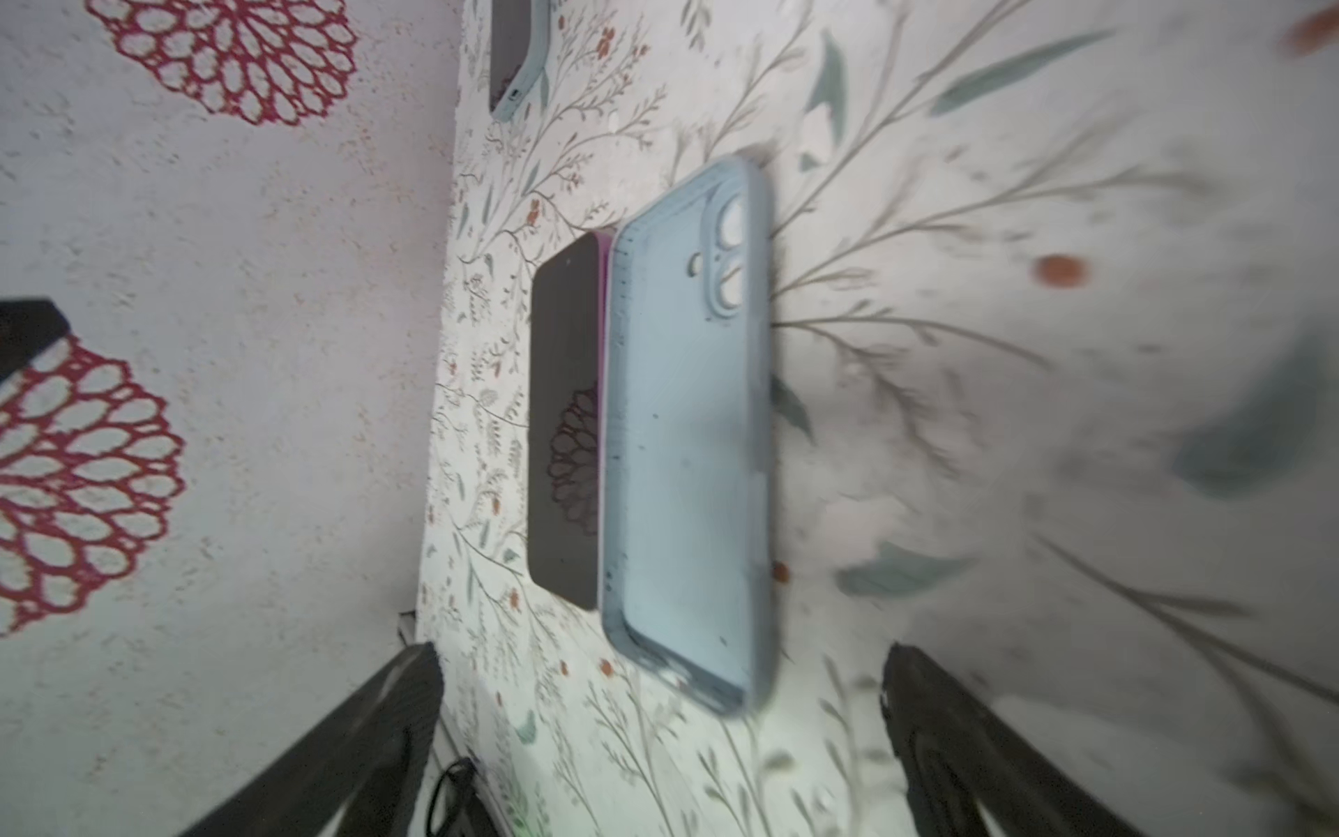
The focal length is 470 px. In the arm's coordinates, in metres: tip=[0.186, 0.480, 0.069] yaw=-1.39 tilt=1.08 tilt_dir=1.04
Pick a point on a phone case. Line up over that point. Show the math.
Phone case: pixel (685, 420)
Spot straight below the gripper: (801, 632)
Offset right in the picture: about -0.041 m
Offset up in the picture: about 0.055 m
Picture right, in the arm's axes = (cos(yaw), sin(yaw)) = (cos(-1.39), sin(-1.39)) = (0.180, -0.984)
Picture up, in the arm's axes = (-sin(yaw), cos(yaw)) = (0.984, 0.180)
Move = offset right * picture right + offset up * picture up = -0.041 * (0.180, -0.984) + 0.055 * (0.984, 0.180) = (0.047, 0.050) m
Target = tip + move = (0.186, 0.480) + (0.047, 0.050) = (0.233, 0.530) m
Length of the move = sqrt(0.047^2 + 0.050^2) = 0.069 m
Lined up before moving (within 0.02 m)? 0.069 >= 0.02, so no
